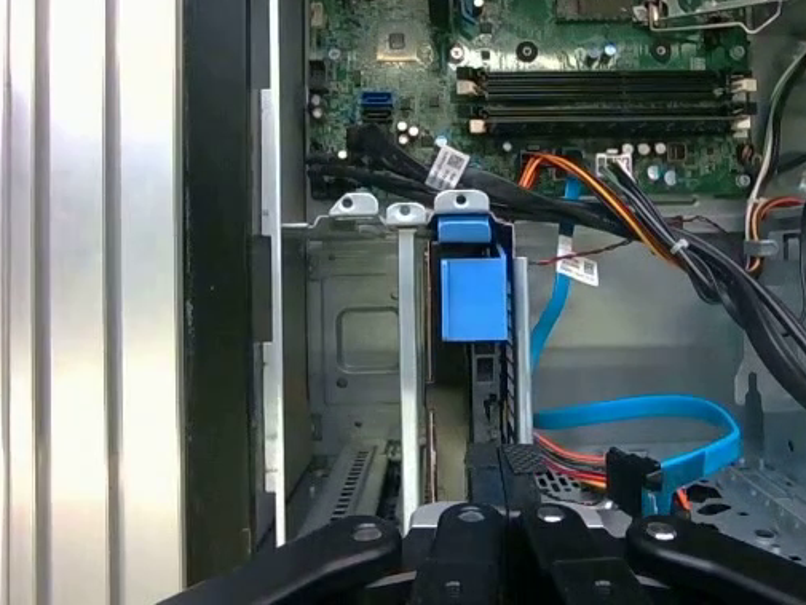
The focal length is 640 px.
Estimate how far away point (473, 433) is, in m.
0.204
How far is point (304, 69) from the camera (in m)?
0.339
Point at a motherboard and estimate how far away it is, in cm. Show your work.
Pixel: (489, 7)
Opposite edges: (310, 18), (734, 18)
Span in pixels = 734 - 310 = 424 px
Real span ≈ 23.1 cm
Distance from the camera = focal length * real span / span in pixels = 640 * 23.1 / 424 = 34.9 cm
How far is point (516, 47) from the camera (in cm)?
34.8
